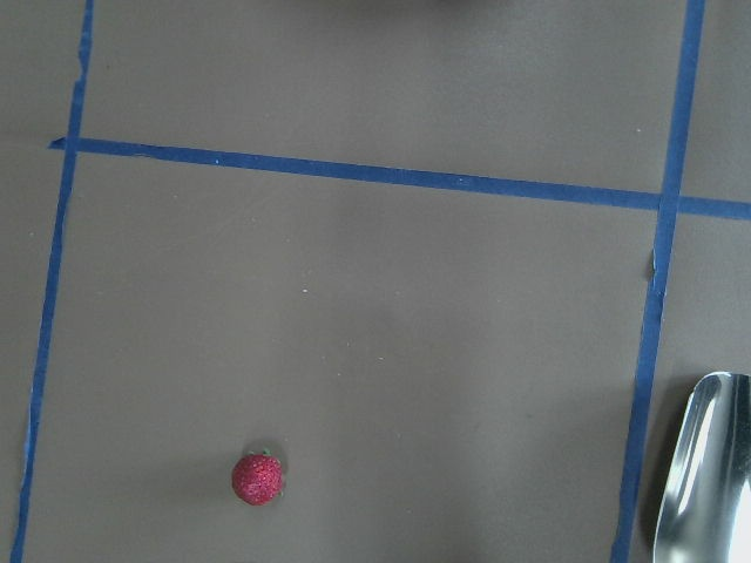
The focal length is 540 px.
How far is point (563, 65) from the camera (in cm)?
33.5
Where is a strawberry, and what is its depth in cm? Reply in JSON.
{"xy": [256, 474], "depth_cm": 33.8}
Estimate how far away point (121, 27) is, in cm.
38.5
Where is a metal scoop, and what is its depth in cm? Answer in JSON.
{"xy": [705, 510], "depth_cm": 30.0}
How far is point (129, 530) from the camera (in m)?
0.377
